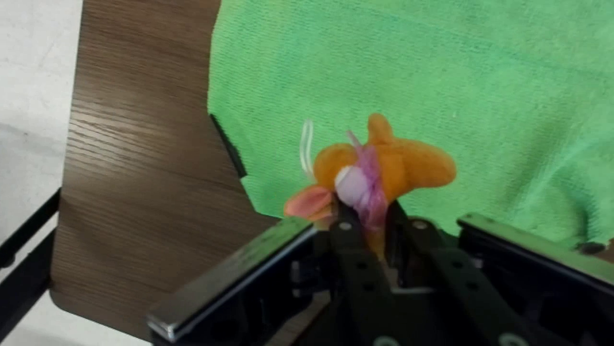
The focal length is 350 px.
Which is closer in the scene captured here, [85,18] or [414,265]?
[414,265]

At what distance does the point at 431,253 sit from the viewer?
0.340 feet

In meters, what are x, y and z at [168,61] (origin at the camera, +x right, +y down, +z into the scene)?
(-0.103, -0.083, 0.262)

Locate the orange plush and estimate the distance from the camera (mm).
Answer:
(412,165), 145 mm

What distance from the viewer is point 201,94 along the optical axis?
260mm

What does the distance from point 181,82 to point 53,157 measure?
45.90 inches

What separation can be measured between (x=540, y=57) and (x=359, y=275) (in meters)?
0.197

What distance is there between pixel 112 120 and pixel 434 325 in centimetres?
27.9

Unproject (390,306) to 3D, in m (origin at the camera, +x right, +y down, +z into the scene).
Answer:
(0.019, 0.030, 0.079)

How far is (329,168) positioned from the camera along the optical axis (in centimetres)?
15.8

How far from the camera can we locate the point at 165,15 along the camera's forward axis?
25.6 centimetres

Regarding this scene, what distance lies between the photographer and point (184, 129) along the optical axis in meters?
0.267

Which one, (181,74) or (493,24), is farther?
(181,74)

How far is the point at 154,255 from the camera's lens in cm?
29.0

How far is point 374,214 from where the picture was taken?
0.471 feet

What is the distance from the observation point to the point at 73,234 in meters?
0.304
